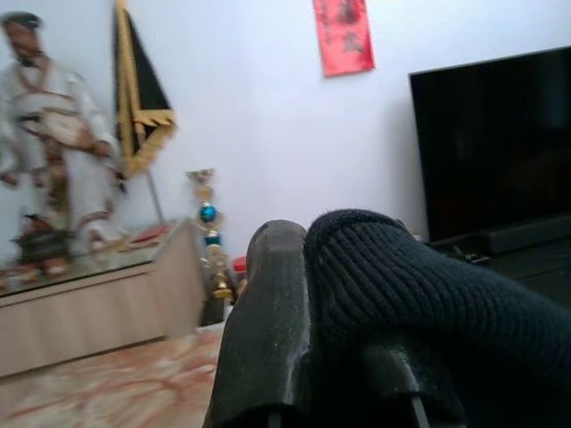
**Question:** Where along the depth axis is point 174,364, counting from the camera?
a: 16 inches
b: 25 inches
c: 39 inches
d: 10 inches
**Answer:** b: 25 inches

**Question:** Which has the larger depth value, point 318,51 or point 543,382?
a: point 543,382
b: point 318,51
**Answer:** b: point 318,51

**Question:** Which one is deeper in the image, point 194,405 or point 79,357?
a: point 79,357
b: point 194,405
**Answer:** a: point 79,357

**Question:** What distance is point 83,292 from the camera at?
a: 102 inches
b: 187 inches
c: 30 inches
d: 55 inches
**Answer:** c: 30 inches

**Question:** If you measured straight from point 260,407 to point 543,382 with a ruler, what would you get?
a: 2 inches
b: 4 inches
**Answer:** a: 2 inches

